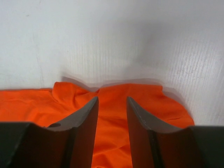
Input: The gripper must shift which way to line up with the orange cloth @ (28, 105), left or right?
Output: left
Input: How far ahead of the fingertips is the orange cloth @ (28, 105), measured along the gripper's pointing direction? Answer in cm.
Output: 7.9 cm
